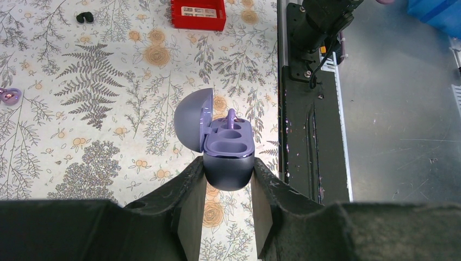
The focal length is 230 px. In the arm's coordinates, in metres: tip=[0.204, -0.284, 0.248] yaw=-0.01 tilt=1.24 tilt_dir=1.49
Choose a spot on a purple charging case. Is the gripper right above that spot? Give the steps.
Purple charging case: at (219, 138)
Spot straight below the gripper: (228, 162)
Offset right in the image ≈ -0.010 m
Offset up in the image ≈ 0.007 m
Image right, in the arm's axes = (cos(yaw), sin(yaw)) = (cos(-0.01), sin(-0.01)) = (1.000, -0.010)
Image up, in the arm's axes = (-sin(yaw), cos(yaw)) = (0.010, 1.000)
Move = offset right * image right + offset up * image up = -0.010 * (1.000, -0.010) + 0.007 * (0.010, 1.000) = (-0.010, 0.007) m
Goal = tip + move = (0.204, -0.284) + (-0.010, 0.007) = (0.194, -0.277) m
Length of the move = sqrt((-0.010)^2 + 0.007^2) = 0.012 m
Lined up (within 0.02 m)? 0.012 < 0.02, so yes
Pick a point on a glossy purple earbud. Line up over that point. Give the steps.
Glossy purple earbud: at (13, 93)
Spot straight below the gripper: (228, 162)
Offset right in the image ≈ -0.274 m
Offset up in the image ≈ 0.135 m
Image right, in the arm's axes = (cos(yaw), sin(yaw)) = (cos(-0.01), sin(-0.01)) = (1.000, -0.010)
Image up, in the arm's axes = (-sin(yaw), cos(yaw)) = (0.010, 1.000)
Move = offset right * image right + offset up * image up = -0.274 * (1.000, -0.010) + 0.135 * (0.010, 1.000) = (-0.273, 0.138) m
Goal = tip + move = (0.204, -0.284) + (-0.273, 0.138) = (-0.069, -0.146) m
Length of the move = sqrt((-0.273)^2 + 0.138^2) = 0.306 m
Lined up before the move (within 0.02 m)? 0.306 >= 0.02, so no
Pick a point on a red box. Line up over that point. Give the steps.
Red box: at (183, 22)
Spot straight below the gripper: (228, 162)
Offset right in the image ≈ -0.046 m
Offset up in the image ≈ 0.316 m
Image right, in the arm's axes = (cos(yaw), sin(yaw)) = (cos(-0.01), sin(-0.01)) = (1.000, -0.010)
Image up, in the arm's axes = (-sin(yaw), cos(yaw)) = (0.010, 1.000)
Move = offset right * image right + offset up * image up = -0.046 * (1.000, -0.010) + 0.316 * (0.010, 1.000) = (-0.043, 0.316) m
Goal = tip + move = (0.204, -0.284) + (-0.043, 0.316) = (0.161, 0.032) m
Length of the move = sqrt((-0.043)^2 + 0.316^2) = 0.319 m
Lined up before the move (within 0.02 m)? 0.319 >= 0.02, so no
